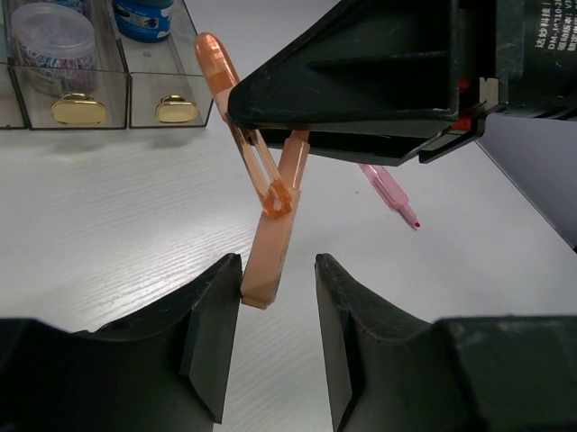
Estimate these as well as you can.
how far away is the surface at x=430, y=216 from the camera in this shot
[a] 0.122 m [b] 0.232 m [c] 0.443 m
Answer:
[c]
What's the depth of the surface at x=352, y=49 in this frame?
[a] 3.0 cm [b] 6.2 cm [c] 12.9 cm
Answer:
[c]
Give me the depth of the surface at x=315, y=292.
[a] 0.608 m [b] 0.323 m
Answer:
[b]
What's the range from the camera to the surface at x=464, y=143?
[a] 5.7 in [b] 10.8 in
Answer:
[a]
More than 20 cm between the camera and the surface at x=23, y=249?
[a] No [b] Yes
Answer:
[b]
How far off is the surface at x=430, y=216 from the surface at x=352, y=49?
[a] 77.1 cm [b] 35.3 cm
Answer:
[b]
